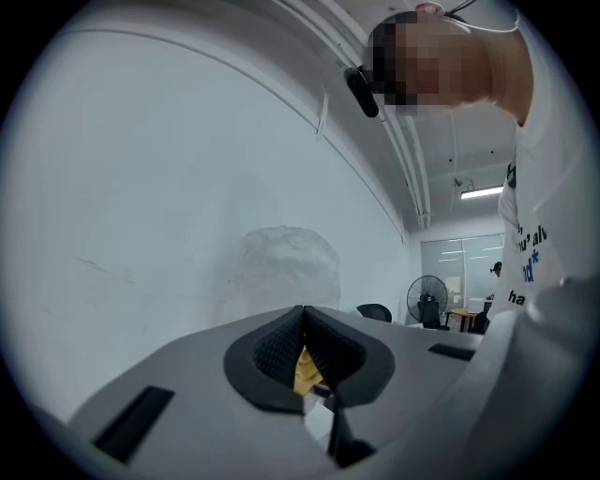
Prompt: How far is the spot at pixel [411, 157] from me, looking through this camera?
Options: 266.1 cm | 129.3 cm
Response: 129.3 cm

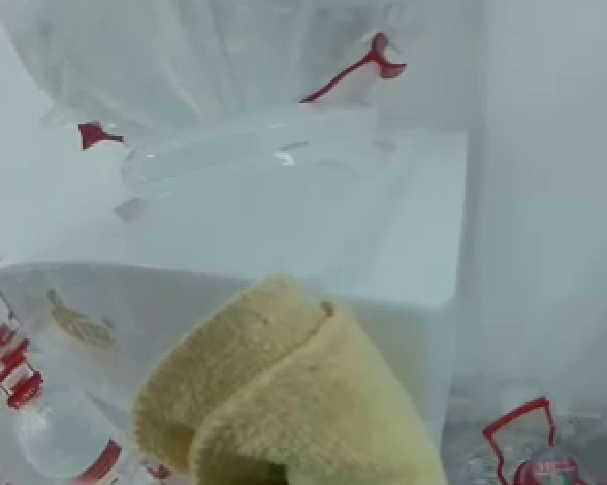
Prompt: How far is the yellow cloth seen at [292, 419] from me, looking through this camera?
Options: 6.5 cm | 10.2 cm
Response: 6.5 cm

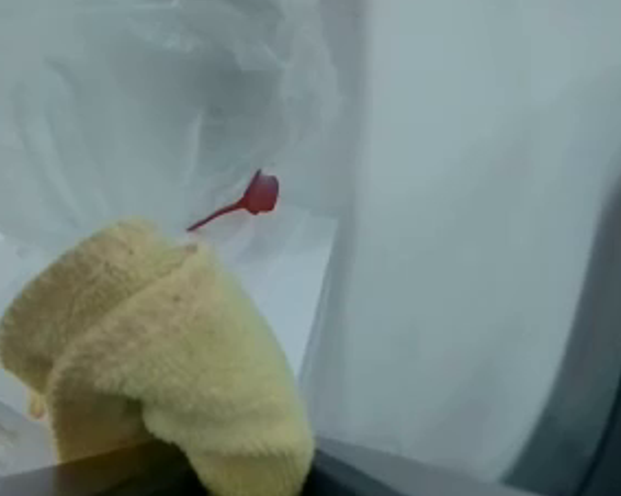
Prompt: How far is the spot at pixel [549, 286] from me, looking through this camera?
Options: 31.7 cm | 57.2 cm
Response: 31.7 cm

